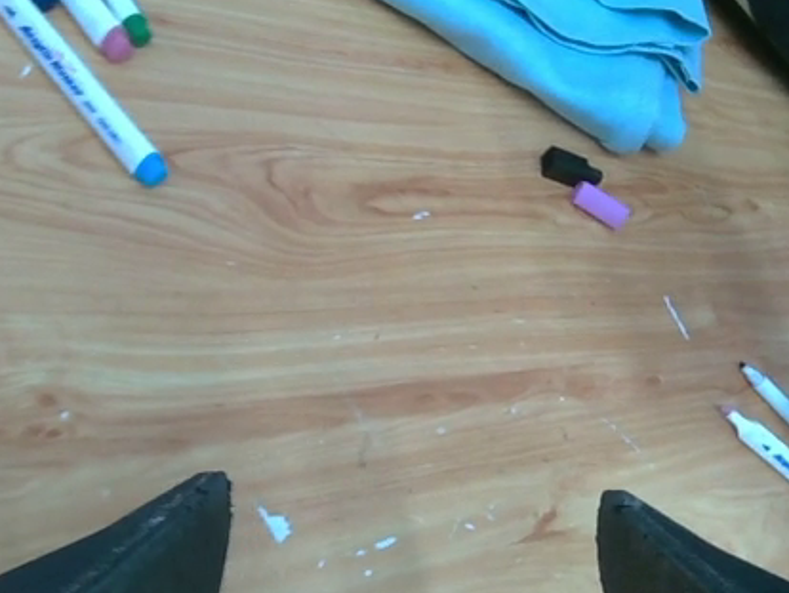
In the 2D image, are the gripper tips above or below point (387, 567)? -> The gripper tips appear above point (387, 567) in the 2D image.
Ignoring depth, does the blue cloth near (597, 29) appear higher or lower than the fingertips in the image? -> The blue cloth near (597, 29) is higher in the image.
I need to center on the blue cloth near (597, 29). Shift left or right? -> In the photo, the blue cloth is found to the right of the gripper.
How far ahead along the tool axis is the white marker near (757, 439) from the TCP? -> Ignoring sideways offset, the white marker near (757, 439) is ahead of the fingertips along the approach axis by 159 mm.
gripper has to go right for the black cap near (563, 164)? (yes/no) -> Yes
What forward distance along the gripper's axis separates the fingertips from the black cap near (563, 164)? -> Along where the gripper points, the separation between its tips and the black cap near (563, 164) is 264 mm.
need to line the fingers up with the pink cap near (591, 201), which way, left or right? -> The lateral correction needed for the pink cap near (591, 201) is to the right.
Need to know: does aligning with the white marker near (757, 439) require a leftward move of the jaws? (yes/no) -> No
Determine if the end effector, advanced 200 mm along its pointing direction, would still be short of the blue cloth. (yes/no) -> Yes
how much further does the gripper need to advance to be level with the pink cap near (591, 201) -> Counting only the direction the gripper points, the pink cap near (591, 201) is ahead of the jaw tips by 252 mm.
